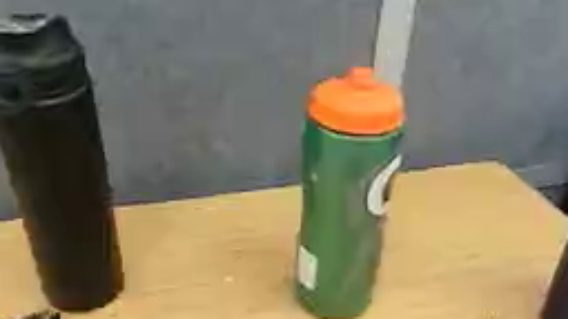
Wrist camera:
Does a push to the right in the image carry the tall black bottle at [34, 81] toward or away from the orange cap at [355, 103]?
Toward.

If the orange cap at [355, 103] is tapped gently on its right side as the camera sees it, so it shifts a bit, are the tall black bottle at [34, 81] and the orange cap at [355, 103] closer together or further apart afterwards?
Closer together.

